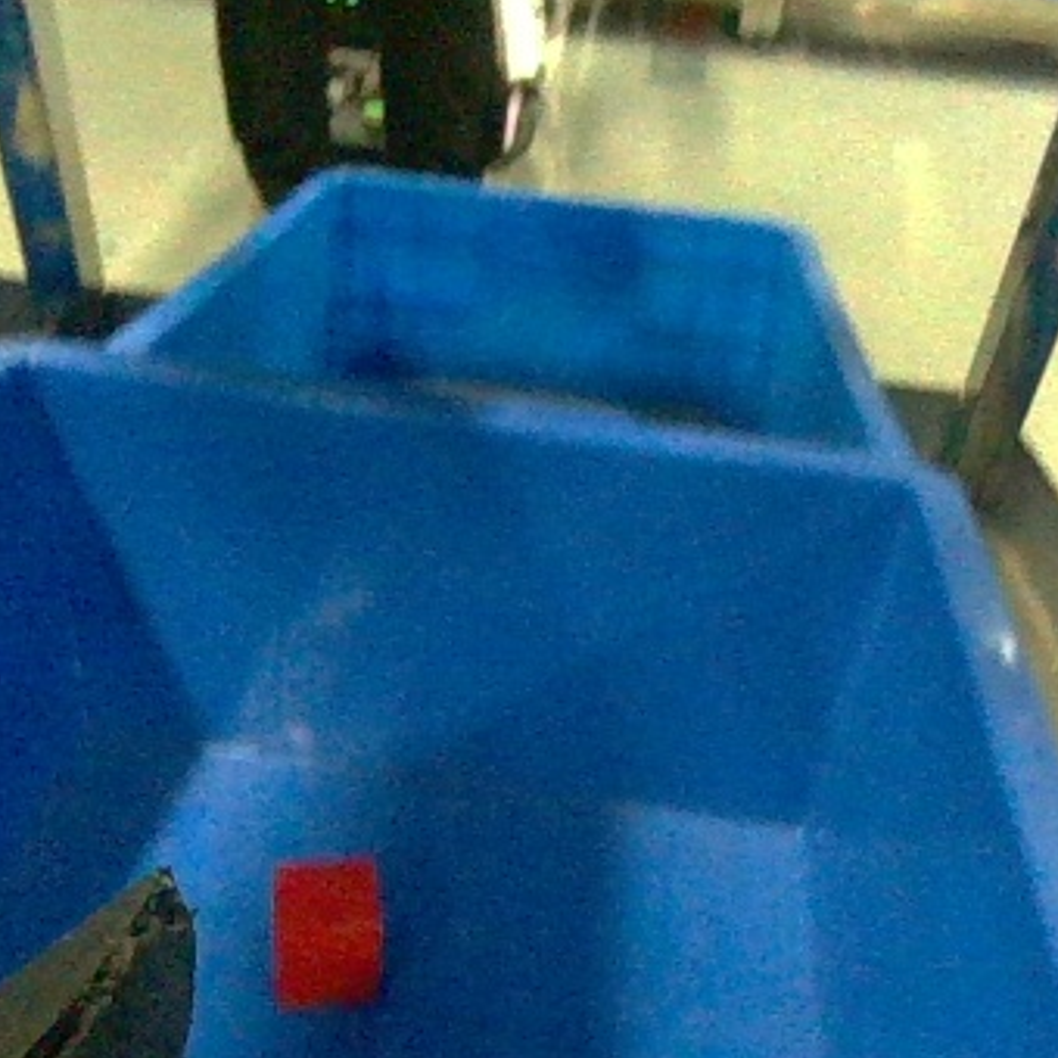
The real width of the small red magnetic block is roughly 1.4 inches.
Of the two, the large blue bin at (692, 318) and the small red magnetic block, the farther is the large blue bin.
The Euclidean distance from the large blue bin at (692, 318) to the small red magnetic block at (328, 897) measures 22.3 inches.
